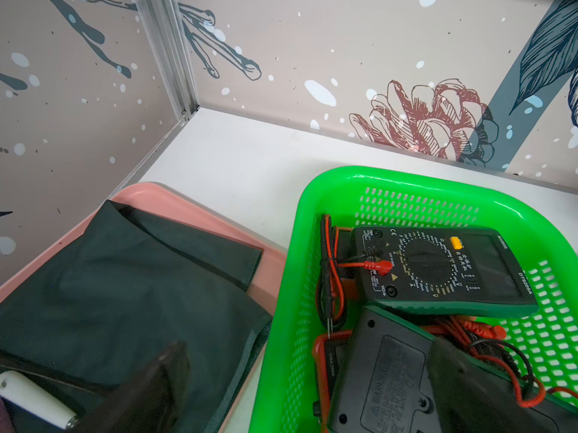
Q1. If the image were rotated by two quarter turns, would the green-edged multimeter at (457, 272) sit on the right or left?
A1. left

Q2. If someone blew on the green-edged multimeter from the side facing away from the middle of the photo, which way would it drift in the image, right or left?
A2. left

